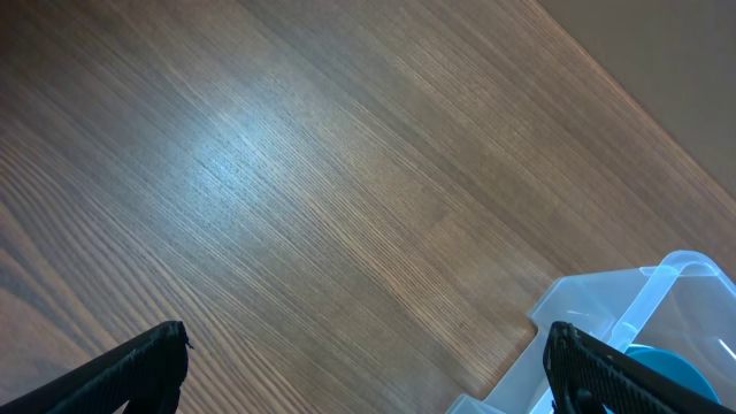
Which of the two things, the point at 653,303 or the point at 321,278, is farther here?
the point at 321,278

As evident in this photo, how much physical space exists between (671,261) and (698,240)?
0.24m

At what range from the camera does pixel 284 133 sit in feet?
1.21

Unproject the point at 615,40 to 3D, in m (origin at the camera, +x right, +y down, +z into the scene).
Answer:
(0.304, -0.206, 0.455)

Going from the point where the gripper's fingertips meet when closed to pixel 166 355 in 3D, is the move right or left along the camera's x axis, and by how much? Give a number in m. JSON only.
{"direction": "left", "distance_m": 0.046}

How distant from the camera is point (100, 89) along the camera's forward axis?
1.129 ft

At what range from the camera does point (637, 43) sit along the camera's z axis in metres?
0.46

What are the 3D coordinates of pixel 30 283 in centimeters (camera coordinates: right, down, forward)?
(-28.2, 6.3, 30.8)

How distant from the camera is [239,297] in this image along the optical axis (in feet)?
1.10

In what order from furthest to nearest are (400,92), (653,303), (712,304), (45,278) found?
1. (400,92)
2. (45,278)
3. (712,304)
4. (653,303)

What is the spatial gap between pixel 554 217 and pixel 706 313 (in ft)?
0.49

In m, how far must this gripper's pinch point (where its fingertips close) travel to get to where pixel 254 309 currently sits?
0.27

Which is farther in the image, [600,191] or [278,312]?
[600,191]

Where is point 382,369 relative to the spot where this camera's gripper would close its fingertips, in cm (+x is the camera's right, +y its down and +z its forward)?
(1.3, 11.8, 25.3)

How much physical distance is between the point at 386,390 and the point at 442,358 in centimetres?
6.1

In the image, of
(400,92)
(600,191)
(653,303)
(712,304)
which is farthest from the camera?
(600,191)

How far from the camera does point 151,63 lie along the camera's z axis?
356 mm

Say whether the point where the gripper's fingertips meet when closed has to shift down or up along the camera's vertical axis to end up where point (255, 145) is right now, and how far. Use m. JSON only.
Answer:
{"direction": "up", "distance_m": 0.094}

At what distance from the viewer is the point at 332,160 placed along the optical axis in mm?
374

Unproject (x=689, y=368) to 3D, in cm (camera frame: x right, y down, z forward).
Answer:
(28.4, 14.3, 32.8)

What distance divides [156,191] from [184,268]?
7.5 cm

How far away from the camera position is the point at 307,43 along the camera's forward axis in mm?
390

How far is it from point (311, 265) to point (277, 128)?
0.14 m

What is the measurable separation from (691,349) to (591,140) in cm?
23.2

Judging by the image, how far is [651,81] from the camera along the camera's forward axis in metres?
0.46

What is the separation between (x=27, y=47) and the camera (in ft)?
1.11
